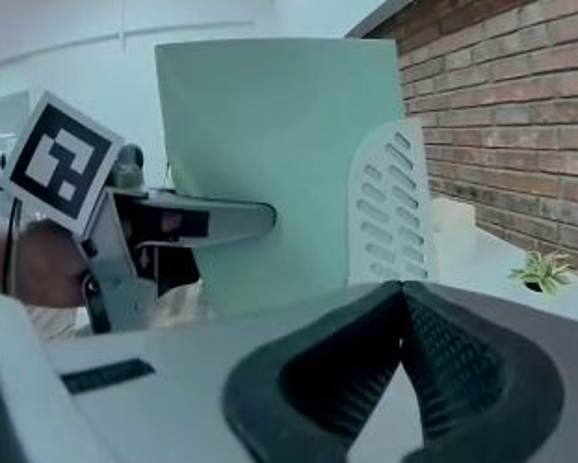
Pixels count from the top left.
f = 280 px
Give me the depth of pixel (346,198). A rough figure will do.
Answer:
Approximately 26 cm
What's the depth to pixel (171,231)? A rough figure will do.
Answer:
Approximately 20 cm
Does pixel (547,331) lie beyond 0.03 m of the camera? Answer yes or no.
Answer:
Yes
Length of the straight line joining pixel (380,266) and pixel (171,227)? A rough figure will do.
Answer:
Approximately 20 cm
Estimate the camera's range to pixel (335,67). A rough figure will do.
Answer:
Approximately 21 cm
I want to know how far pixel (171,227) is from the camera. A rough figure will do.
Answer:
Approximately 20 cm
